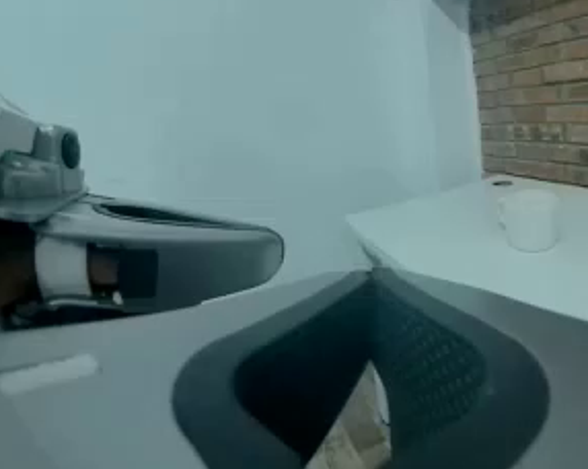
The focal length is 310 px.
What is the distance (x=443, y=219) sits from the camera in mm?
690

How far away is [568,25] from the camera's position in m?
0.466

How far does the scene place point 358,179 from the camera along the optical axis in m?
1.076

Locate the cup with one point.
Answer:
(531, 221)

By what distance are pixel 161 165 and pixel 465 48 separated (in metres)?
1.118

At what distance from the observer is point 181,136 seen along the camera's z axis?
3.145ft

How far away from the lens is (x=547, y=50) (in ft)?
1.832

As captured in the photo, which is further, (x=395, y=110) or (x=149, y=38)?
(x=395, y=110)

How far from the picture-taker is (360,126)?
1.015 meters

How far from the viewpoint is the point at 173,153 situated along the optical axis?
0.972m

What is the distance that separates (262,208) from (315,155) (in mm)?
252

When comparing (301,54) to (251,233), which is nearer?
(251,233)

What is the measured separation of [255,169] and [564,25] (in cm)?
103.0

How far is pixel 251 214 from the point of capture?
3.501ft

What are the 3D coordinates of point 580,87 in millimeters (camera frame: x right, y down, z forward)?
(726, -328, 512)

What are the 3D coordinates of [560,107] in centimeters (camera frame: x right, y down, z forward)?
(71.9, -30.0, 59.5)

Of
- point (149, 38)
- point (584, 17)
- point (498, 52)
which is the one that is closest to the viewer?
point (584, 17)

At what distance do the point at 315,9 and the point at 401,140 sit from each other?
572 millimetres
